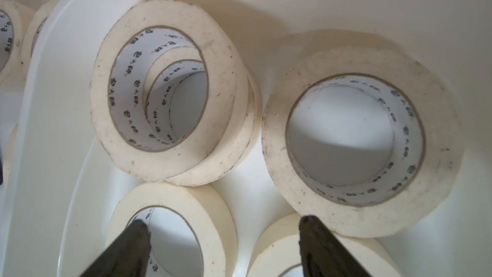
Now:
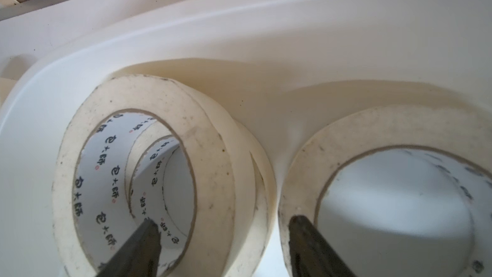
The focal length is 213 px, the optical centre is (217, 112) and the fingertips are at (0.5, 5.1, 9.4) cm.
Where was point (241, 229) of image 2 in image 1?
[237, 116]
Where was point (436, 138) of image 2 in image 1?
[376, 69]
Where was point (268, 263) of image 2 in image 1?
[248, 166]
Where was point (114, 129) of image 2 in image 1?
[142, 45]
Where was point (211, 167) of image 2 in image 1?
[221, 68]
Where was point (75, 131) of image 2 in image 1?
[111, 42]
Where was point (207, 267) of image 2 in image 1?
[211, 133]
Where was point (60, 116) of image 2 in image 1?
[92, 34]
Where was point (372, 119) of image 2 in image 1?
[337, 54]
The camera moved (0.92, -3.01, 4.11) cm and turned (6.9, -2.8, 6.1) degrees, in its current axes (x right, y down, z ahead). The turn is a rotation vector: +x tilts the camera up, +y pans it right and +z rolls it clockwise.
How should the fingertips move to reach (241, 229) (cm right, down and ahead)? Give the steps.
Same point in image 1: (237, 116)
Lens distortion: small, but non-square pixels can throw off triangulation
Estimated depth ~ 9.2 cm
Right of the camera ~ 1.0 cm
Down from the camera ~ 4.7 cm
From the fingertips = (right, down, depth) - fingertips = (1.0, 4.7, 9.2) - (0.5, 5.1, 9.4) = (0.5, -0.4, -0.2) cm
Would the fingertips close on that exact spot? yes
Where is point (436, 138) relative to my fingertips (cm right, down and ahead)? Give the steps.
Same point in image 1: (376, 69)
Lens distortion: small, but non-square pixels can throw off triangulation
Estimated depth ~ 9.3 cm
Right of the camera = (x - centre x) * depth / focal length = (436 - 217) * 9.3 / 213 = 9.6 cm
Down from the camera = (y - centre y) * depth / focal length = (138 - 112) * 9.3 / 213 = 1.1 cm
From the fingertips = (right, down, depth) - fingertips = (9.6, 1.1, 9.3) - (0.5, 5.1, 9.4) = (9.1, -4.0, -0.1) cm
Would the fingertips close on that exact spot? no
